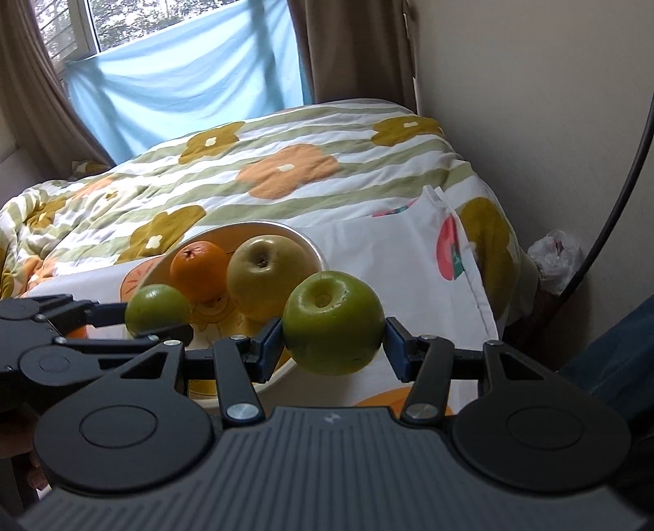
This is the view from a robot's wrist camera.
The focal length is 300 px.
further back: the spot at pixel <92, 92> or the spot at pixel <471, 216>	the spot at pixel <92, 92>
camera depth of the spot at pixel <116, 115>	124.9 cm
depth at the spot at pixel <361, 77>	124.5 cm
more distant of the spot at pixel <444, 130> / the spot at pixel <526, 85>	the spot at pixel <444, 130>
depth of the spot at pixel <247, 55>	123.5 cm
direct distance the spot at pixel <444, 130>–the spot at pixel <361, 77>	47.0 cm
